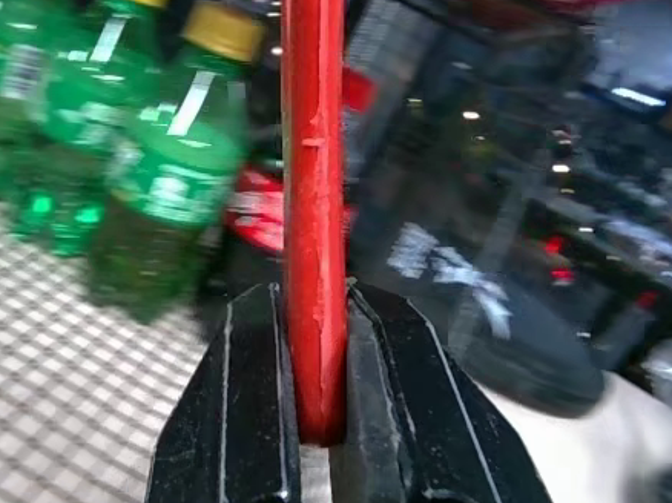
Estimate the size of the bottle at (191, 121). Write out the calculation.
Actual size ≈ 15.3 cm
Edges: (121, 304), (234, 11)
Apparent size = √((234 − 121)² + (304 − 11)²) = 314 px
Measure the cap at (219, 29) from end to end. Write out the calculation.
Actual size ≈ 3.2 cm
Edges: (191, 17), (258, 46)
Apparent size = √((258 − 191)² + (46 − 17)²) = 73 px
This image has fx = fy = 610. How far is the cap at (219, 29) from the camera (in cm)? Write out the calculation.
Distance = focal length × actual size ÷ apparent size = 610 × 3.2 ÷ 73 = 26.7 cm
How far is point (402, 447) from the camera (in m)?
0.063
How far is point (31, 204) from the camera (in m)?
0.327
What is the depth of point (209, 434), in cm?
6.5
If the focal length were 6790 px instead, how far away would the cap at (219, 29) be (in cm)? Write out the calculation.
Distance = focal length × actual size ÷ apparent size = 6790 × 3.2 ÷ 73 = 297.6 cm
